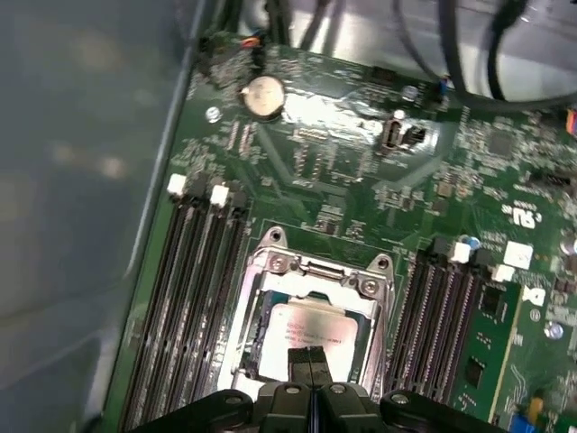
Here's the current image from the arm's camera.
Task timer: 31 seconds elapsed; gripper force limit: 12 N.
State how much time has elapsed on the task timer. 31 seconds
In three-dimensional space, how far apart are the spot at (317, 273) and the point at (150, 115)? 106 mm
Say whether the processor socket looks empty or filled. The socket looks filled, with a silvery processor sitting in it.
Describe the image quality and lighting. Slightly soft, with bright glare
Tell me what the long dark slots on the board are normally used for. They are normally used for holding a computer's memory modules.
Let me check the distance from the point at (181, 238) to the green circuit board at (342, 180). 86 mm
